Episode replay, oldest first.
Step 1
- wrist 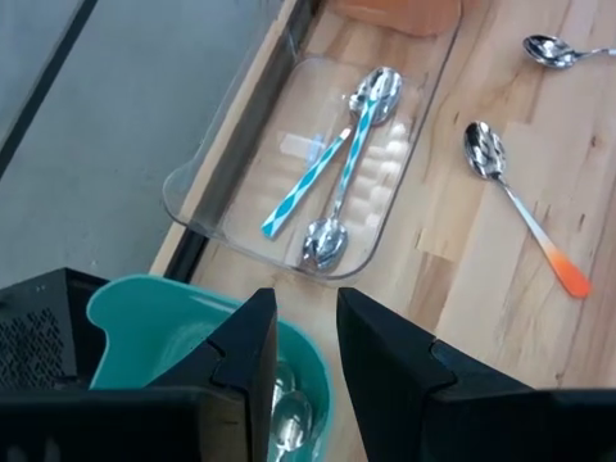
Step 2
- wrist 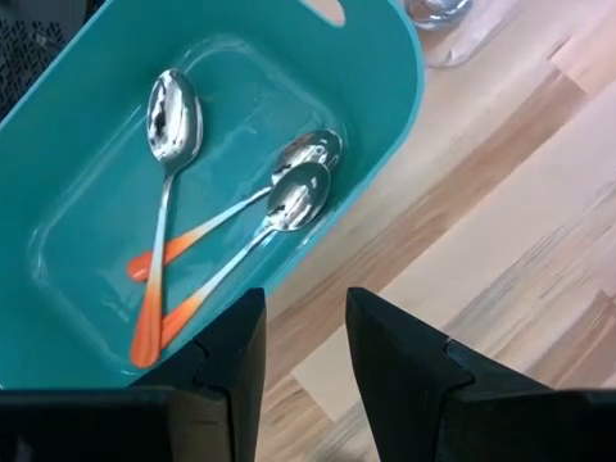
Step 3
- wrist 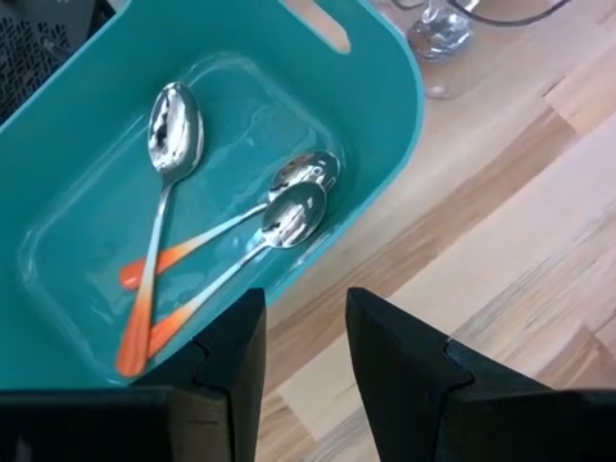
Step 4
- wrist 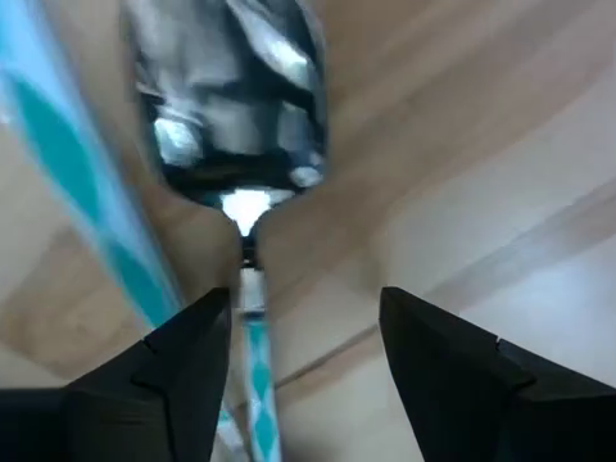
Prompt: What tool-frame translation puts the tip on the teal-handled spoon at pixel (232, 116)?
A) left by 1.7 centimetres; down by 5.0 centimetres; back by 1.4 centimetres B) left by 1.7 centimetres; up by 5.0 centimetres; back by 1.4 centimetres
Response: B

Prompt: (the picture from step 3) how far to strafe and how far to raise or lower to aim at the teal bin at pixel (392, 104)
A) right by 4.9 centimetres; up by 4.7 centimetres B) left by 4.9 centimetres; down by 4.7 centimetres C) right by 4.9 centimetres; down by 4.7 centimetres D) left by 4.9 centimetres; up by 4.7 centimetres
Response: A

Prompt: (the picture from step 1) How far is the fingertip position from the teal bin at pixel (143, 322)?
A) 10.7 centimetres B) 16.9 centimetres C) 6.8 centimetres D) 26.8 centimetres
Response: D

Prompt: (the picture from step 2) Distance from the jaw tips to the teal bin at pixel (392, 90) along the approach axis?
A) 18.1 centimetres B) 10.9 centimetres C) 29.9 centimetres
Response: B

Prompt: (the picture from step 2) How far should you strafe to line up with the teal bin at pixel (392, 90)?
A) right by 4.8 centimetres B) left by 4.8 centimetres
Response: A

